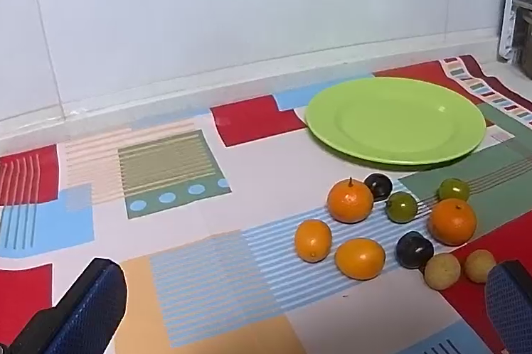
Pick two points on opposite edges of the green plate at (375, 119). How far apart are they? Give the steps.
Actual size ~ 21.9 cm
Edge pixels: (305, 115), (485, 127)
Size in the image = sqrt((485 - 305)**2 + (127 - 115)**2) = 180 px
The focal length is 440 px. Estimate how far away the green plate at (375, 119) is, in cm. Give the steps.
Distance = focal length * actual size / size in the image = 440 * 21.9 / 180 = 53.5 cm
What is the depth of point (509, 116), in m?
0.554
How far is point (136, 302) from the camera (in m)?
0.303
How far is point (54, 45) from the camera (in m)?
0.449
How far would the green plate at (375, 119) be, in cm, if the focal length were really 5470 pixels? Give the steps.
Distance = focal length * actual size / size in the image = 5470 * 21.9 / 180 = 665.5 cm
